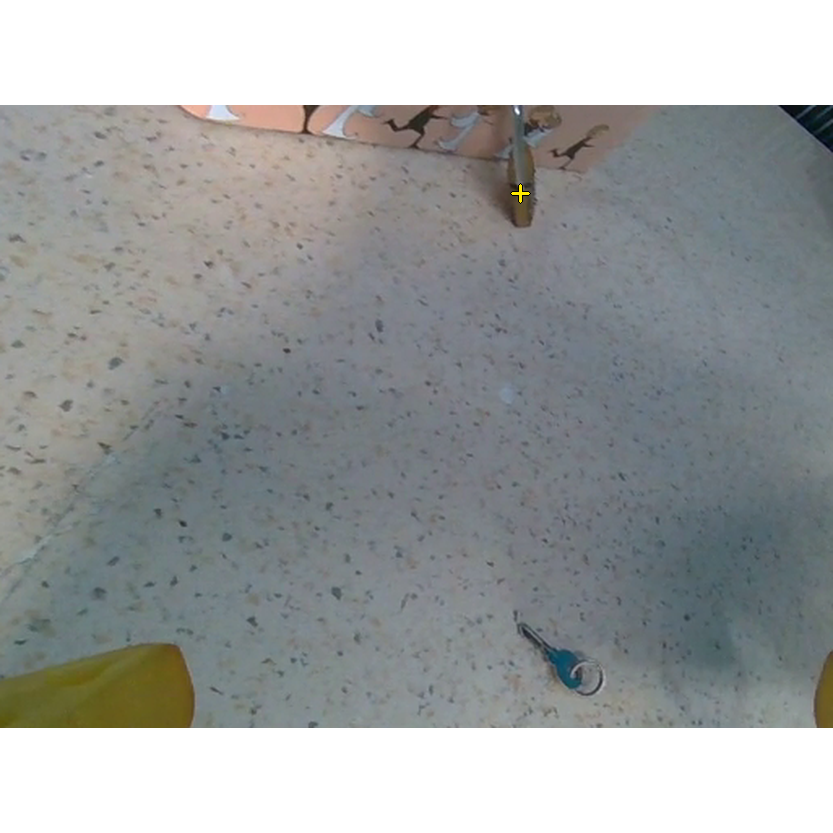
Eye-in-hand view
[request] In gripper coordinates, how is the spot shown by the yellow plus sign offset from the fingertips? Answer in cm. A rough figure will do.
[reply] 1 cm to the right, 5 cm up and 26 cm forward from the fingertips.
